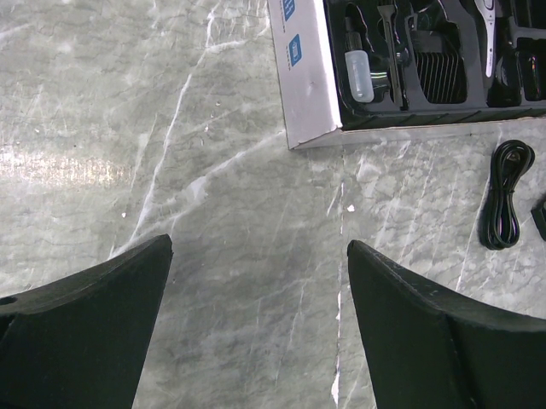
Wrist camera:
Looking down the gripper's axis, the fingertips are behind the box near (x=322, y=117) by 0.083 m.
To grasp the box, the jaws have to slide right.
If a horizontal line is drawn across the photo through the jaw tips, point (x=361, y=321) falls below it.
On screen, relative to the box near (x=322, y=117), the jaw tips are lower.
